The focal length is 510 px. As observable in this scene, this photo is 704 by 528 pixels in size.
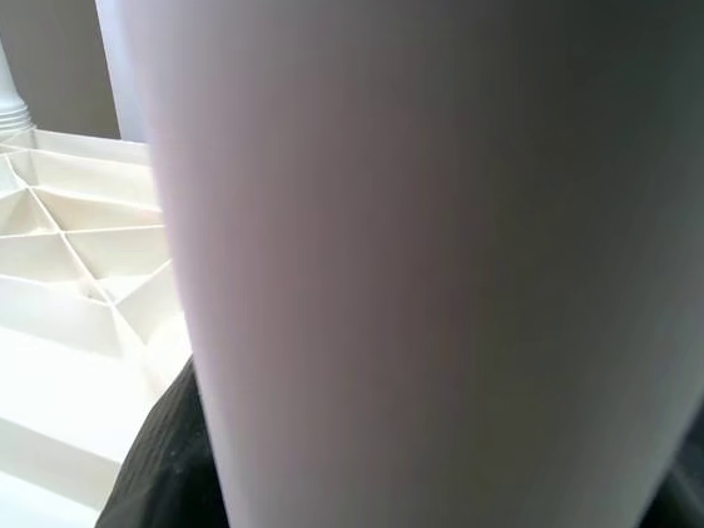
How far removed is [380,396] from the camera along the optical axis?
0.05m

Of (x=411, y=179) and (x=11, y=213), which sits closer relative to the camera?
(x=411, y=179)

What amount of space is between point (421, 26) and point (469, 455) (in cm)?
4.1

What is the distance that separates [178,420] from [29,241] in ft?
0.80

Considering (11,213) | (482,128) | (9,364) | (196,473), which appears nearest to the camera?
(482,128)

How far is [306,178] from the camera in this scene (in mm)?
44

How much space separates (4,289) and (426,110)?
0.26 metres

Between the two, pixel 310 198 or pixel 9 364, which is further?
pixel 9 364

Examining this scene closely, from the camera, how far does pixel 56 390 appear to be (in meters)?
0.20

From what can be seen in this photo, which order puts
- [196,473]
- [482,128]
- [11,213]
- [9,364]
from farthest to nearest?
[11,213] > [9,364] > [196,473] > [482,128]

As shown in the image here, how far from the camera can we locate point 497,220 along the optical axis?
0.137ft

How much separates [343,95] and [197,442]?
0.05 meters

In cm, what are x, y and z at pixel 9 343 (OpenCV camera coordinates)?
(-15.7, 3.6, 22.4)

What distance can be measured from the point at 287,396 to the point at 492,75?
0.04m

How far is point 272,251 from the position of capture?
0.155ft

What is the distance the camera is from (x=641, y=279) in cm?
4.5

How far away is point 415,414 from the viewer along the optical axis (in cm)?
5.1

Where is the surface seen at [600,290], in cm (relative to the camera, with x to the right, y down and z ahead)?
(2.2, 0.2, 4.5)

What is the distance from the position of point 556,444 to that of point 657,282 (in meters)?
0.02

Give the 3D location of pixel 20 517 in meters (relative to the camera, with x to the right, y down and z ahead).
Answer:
(-0.099, 0.075, 0.146)

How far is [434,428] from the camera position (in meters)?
0.05

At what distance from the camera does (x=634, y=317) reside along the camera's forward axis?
0.05 meters

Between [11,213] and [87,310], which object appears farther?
[11,213]
